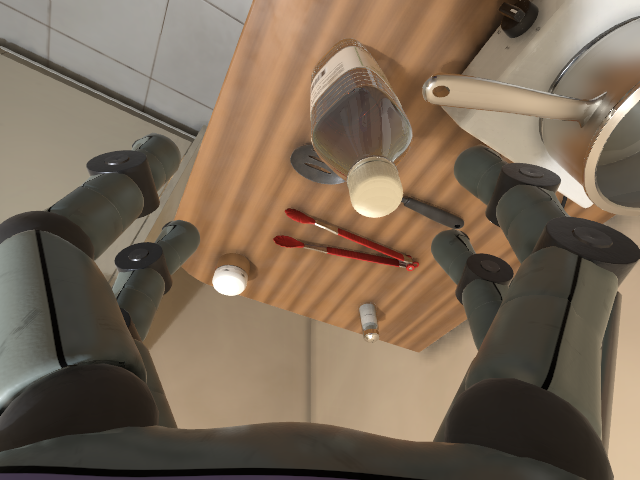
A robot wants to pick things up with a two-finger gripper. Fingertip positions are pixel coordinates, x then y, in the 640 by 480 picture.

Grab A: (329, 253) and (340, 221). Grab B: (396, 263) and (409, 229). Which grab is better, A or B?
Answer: A

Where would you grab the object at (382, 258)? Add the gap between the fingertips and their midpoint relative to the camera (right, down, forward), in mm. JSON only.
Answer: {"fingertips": [[341, 257], [359, 226]], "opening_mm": 83, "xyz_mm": [56, 5, 620]}

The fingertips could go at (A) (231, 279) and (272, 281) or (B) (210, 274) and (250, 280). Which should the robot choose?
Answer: B

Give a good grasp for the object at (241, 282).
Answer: [[209, 269], [253, 278]]

